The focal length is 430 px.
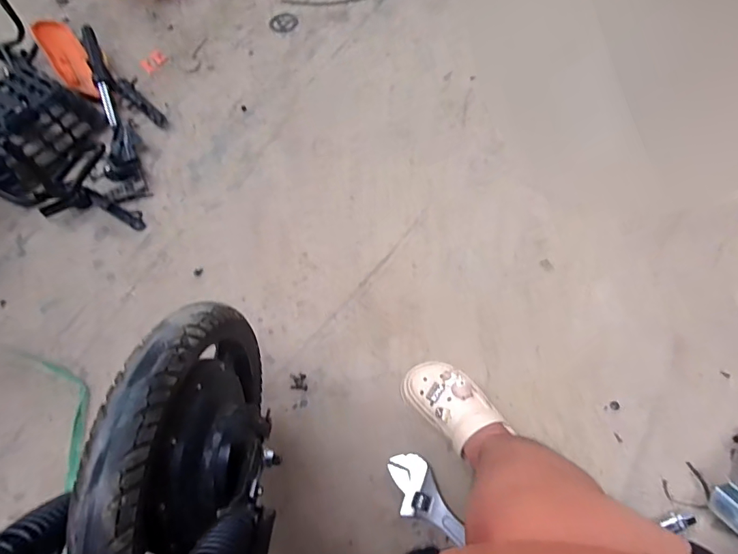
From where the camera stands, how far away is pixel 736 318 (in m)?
0.87

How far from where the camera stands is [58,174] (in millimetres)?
1058

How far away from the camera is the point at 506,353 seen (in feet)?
2.80

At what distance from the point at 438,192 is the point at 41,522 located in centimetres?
89.4

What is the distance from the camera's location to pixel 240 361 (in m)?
0.66

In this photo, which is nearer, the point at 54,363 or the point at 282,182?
the point at 54,363

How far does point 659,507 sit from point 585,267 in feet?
1.50

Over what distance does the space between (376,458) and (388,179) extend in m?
0.63

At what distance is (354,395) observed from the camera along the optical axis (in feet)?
2.72

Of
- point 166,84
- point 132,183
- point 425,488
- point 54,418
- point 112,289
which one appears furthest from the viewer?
point 166,84

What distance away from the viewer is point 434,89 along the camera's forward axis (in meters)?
1.15

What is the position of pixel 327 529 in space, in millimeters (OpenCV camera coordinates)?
(-72, 430, 727)

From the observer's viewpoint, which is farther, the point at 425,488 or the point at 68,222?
the point at 68,222

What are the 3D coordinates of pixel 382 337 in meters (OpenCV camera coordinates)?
(0.027, 0.124, 0.880)

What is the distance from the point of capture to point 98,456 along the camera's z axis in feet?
1.26

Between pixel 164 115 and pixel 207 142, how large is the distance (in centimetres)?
15.1

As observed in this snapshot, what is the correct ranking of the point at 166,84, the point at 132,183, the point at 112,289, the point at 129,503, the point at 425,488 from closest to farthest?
the point at 129,503 < the point at 425,488 < the point at 112,289 < the point at 132,183 < the point at 166,84

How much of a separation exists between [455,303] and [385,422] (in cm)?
28.2

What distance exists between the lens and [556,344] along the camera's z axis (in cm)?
86.3

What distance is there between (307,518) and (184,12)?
1447 mm

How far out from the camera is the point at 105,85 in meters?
1.18

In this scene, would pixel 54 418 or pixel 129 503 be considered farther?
pixel 54 418

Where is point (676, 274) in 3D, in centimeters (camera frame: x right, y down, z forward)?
(65.3, -0.5, 90.4)
